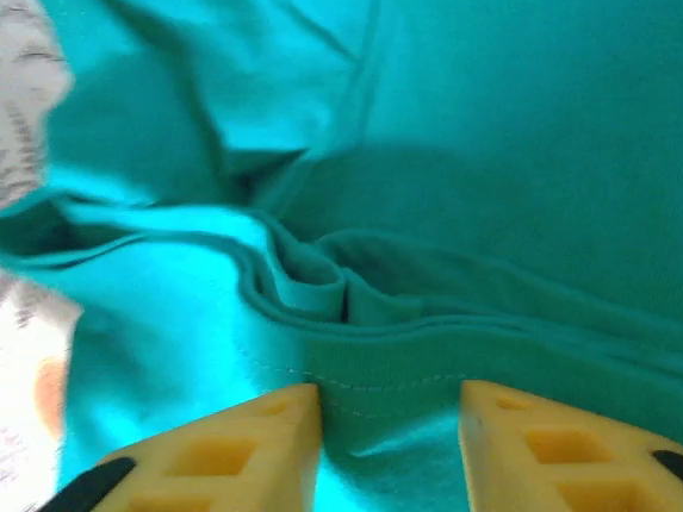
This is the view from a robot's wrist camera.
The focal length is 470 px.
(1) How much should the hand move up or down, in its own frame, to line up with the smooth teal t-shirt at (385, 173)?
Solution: Move 1.4 inches up.
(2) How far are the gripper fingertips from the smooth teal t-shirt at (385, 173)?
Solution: It measures 2.1 inches.
